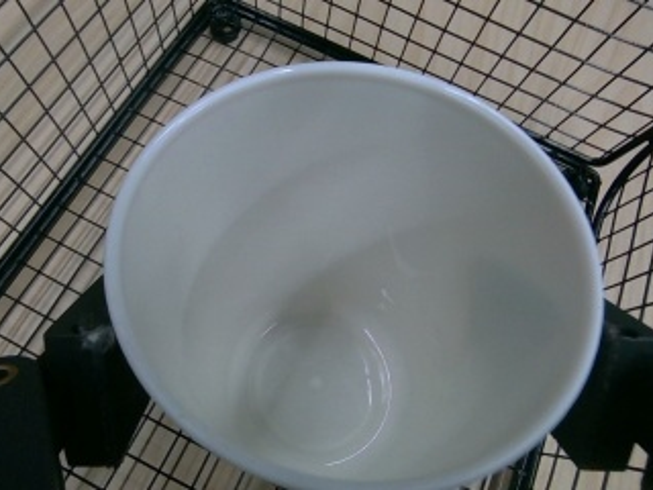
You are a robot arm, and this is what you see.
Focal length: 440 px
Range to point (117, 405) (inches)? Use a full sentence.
From the lens, point (117, 405) is about 2.6 inches away.
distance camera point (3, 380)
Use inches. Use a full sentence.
From where the picture was taken, point (3, 380) is about 2.3 inches away.
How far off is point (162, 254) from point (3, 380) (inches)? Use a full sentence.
Point (3, 380) and point (162, 254) are 1.1 inches apart.
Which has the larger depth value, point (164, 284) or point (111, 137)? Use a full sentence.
Of point (164, 284) and point (111, 137), the more distant from the viewpoint is point (111, 137).
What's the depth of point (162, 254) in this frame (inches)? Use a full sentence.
The camera is separated from point (162, 254) by 2.7 inches.
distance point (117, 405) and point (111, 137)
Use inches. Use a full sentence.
The distance of point (117, 405) from point (111, 137) is about 6.0 inches.
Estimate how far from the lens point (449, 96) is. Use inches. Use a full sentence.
The estimated depth of point (449, 96) from the camera is 2.7 inches.
